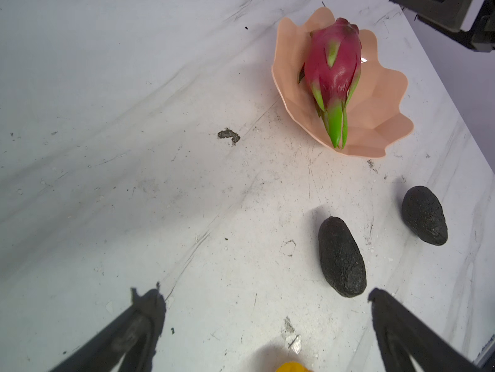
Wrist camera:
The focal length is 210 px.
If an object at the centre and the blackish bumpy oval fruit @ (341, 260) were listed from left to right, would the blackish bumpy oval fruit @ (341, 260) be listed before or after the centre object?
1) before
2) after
2) after
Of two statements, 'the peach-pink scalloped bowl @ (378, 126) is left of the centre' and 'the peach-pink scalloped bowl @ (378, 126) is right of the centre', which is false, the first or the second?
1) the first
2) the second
1) the first
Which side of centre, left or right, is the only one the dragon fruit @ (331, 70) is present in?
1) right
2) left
1) right
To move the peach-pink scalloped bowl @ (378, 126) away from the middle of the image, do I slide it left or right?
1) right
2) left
1) right
